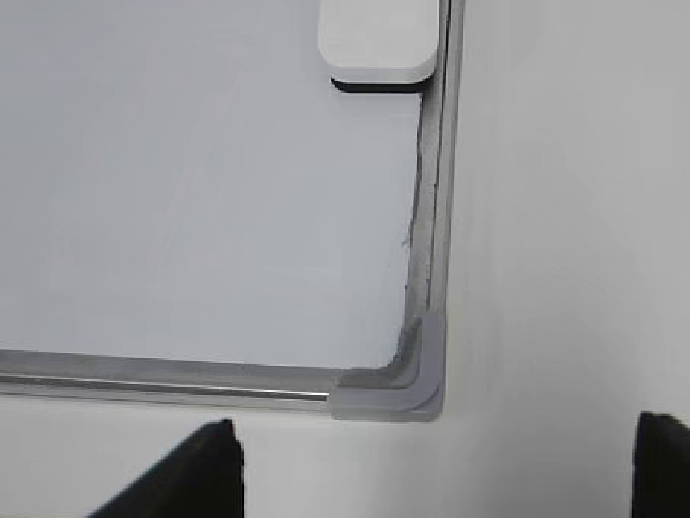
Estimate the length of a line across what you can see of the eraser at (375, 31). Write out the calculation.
True span ≈ 6.1 cm
Edges: (317, 31), (437, 31)
Span in pixels = 437 − 317 = 120 px
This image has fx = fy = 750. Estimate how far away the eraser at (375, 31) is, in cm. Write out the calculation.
Depth = focal length × true span / span in pixels = 750 × 6.1 / 120 = 38.1 cm
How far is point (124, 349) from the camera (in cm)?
32.9
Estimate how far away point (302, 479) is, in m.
0.31
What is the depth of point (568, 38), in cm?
41.3
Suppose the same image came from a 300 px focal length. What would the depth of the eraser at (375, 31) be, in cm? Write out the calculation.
Depth = focal length × true span / span in pixels = 300 × 6.1 / 120 = 15.2 cm
